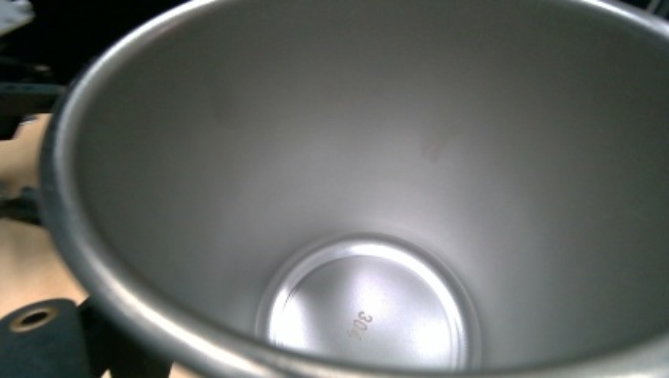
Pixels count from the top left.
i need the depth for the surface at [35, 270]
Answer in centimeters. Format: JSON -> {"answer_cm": 20.0}
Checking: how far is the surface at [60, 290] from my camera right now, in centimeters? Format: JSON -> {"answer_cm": 19.0}
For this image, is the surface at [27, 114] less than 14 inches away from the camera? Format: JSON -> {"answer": true}
